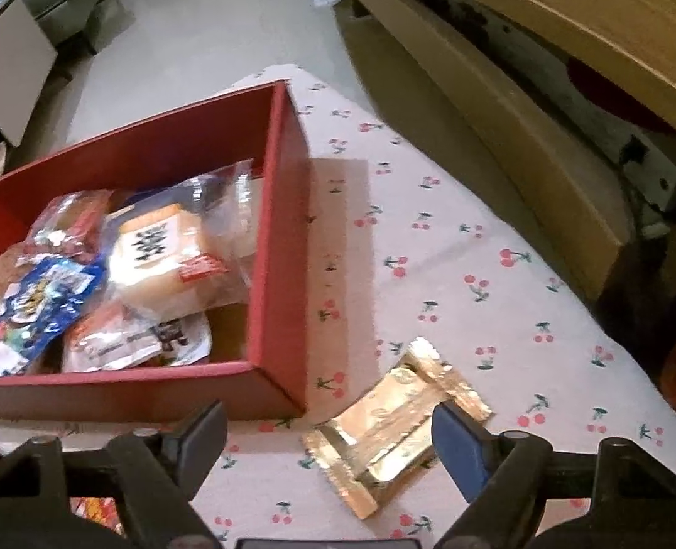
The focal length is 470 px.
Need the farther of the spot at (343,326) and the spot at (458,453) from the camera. The spot at (343,326)
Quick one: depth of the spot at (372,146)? 32.9 cm
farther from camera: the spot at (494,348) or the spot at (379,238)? The spot at (379,238)
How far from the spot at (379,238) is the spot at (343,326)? 6.1 cm
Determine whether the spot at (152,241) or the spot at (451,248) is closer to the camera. The spot at (152,241)
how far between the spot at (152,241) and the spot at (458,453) 18.1 cm
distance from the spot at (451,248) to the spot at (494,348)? 6.7 cm
